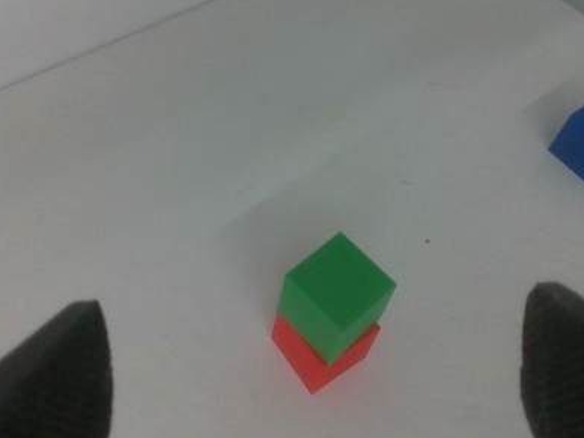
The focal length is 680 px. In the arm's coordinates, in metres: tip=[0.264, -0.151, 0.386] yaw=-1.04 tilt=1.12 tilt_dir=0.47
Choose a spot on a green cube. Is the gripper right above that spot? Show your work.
Green cube: at (336, 291)
Going straight down, the gripper lands: below the picture
Error right in the picture ~ 0.040 m
Error up in the picture ~ 0.160 m
Picture right, in the arm's axes = (cos(yaw), sin(yaw)) = (cos(-1.04), sin(-1.04)) = (0.506, -0.862)
Picture up, in the arm's axes = (-sin(yaw), cos(yaw)) = (0.862, 0.506)
Move = error right * picture right + error up * picture up = 0.040 * (0.506, -0.862) + 0.160 * (0.862, 0.506) = (0.158, 0.046) m
Goal = tip + move = (0.264, -0.151) + (0.158, 0.046) = (0.422, -0.105) m
Distance to move = sqrt(0.158**2 + 0.046**2) = 0.165 m
Lined up (within 0.02 m)? 0.165 >= 0.02, so no
